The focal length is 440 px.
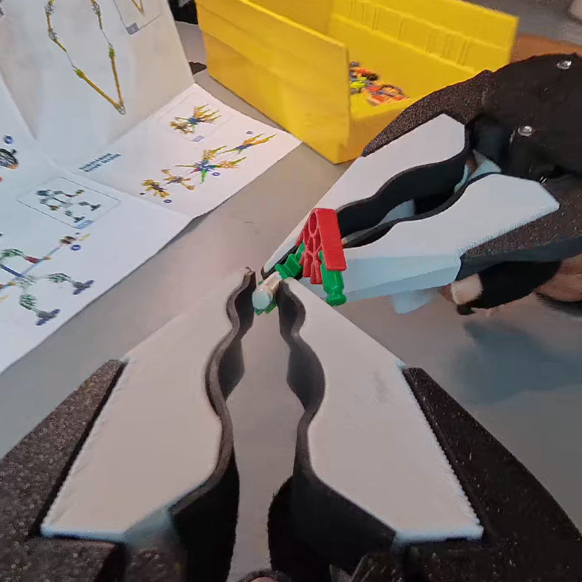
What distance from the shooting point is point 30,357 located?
24.4cm

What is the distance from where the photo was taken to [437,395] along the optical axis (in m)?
0.09

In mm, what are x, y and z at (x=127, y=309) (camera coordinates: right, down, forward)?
(-105, 14, 278)

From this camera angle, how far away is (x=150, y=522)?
61 mm

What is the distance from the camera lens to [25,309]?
0.888 feet

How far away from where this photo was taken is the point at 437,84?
1.741 ft

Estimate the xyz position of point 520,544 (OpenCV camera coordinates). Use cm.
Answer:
(3.3, 3.6, 6.1)

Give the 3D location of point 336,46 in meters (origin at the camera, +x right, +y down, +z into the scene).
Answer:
(0.035, -0.188, 0.366)

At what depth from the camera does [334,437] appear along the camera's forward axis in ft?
0.25

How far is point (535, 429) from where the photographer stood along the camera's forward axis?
0.24 m

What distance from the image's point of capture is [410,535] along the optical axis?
0.203 ft

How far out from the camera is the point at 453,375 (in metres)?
0.26
